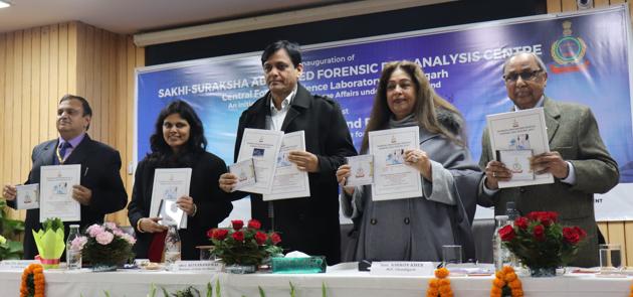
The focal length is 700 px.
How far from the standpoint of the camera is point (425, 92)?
316cm

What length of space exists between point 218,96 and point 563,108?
4.06m

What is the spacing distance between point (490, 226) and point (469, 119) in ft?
5.13

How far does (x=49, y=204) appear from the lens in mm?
3742

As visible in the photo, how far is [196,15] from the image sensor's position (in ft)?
21.3

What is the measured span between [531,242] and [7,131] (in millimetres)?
5990

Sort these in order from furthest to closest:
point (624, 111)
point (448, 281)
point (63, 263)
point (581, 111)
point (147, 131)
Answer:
1. point (147, 131)
2. point (624, 111)
3. point (63, 263)
4. point (581, 111)
5. point (448, 281)

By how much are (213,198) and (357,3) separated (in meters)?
2.89

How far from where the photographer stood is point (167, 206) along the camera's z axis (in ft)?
11.5

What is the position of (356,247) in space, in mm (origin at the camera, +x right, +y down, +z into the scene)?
(181, 449, 3184)

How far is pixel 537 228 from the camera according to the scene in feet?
7.28

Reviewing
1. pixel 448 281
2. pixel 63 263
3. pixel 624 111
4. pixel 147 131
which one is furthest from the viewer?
pixel 147 131

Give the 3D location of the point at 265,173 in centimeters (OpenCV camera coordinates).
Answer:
(-24, 12, 332)

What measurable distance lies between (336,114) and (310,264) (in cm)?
116

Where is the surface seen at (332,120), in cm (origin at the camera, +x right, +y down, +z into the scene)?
(8, -15, 361)

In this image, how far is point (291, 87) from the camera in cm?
362

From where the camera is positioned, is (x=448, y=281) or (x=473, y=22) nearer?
(x=448, y=281)

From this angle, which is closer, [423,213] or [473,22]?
[423,213]

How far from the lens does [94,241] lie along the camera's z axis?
3.04 meters

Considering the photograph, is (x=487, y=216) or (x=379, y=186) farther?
(x=487, y=216)

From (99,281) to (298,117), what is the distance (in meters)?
1.27

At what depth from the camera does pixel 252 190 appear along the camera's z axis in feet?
10.9

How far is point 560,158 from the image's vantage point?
2666 mm
